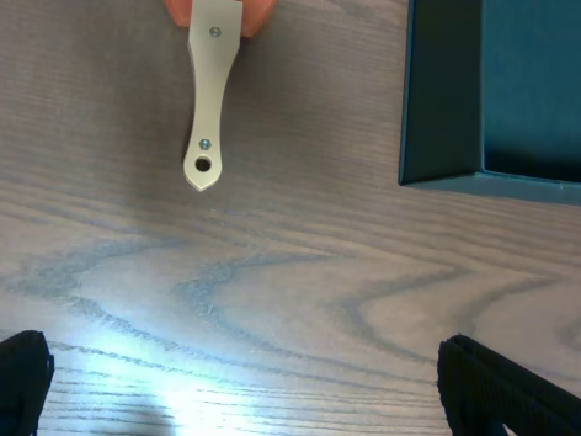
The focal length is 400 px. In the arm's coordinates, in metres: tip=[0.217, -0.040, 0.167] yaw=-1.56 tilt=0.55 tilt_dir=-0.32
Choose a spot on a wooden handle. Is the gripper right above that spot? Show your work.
Wooden handle: pixel (216, 19)
Where the gripper would land: (193, 279)
Gap right in the picture ≈ 0.011 m
Gap up in the picture ≈ 0.173 m
Picture right, in the arm's axes = (cos(yaw), sin(yaw)) = (cos(-1.56), sin(-1.56)) = (0.011, -1.000)
Picture up, in the arm's axes = (-sin(yaw), cos(yaw)) = (1.000, 0.011)
Move = gap right × picture right + gap up × picture up = 0.011 × (0.011, -1.000) + 0.173 × (1.000, 0.011) = (0.173, -0.009) m
Target = tip + move = (0.217, -0.040) + (0.173, -0.009) = (0.390, -0.049) m
Distance to move = √(0.173² + (-0.009)²) = 0.173 m
Lined up (within 0.02 m)? 0.173 ≥ 0.02, so no
